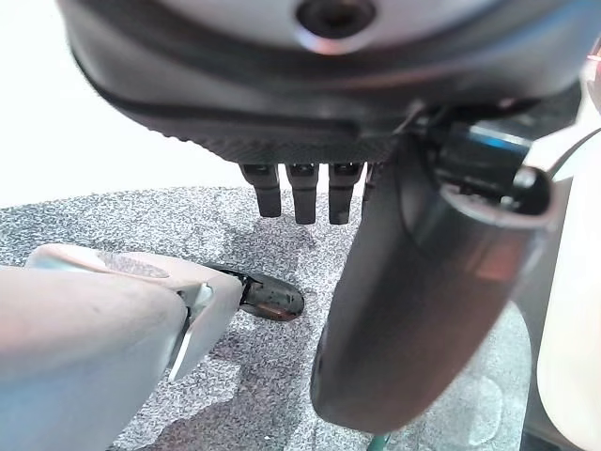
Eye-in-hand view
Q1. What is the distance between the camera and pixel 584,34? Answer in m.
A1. 0.040 metres

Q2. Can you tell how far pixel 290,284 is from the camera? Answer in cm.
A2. 50.5 centimetres

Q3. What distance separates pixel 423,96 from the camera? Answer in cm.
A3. 4.9 centimetres

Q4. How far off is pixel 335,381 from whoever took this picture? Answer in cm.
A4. 8.2 centimetres

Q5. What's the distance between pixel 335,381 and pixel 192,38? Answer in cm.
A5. 8.6 centimetres

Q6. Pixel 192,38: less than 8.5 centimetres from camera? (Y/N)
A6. Y

